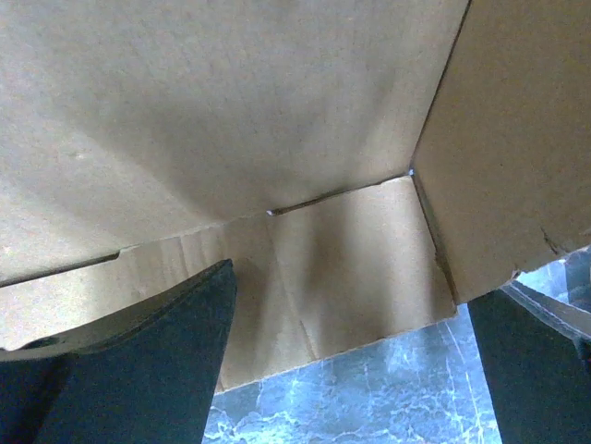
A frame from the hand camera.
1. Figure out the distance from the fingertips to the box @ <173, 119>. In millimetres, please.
83 millimetres
